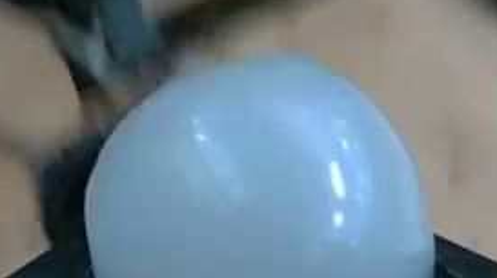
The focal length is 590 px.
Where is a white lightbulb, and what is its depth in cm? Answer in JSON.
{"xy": [261, 238], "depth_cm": 8.2}
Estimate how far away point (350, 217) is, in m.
0.082
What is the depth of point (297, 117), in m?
0.087
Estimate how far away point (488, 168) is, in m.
0.434
